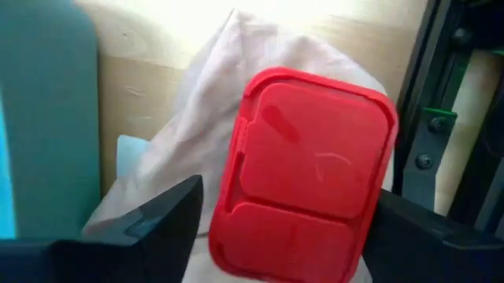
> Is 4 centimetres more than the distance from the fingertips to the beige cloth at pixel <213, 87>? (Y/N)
N
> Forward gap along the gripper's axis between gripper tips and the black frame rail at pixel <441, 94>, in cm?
4.4 centimetres.
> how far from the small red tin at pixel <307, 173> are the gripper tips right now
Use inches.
roughly 1.3 inches
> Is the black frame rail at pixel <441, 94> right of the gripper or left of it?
The black frame rail at pixel <441, 94>? right.
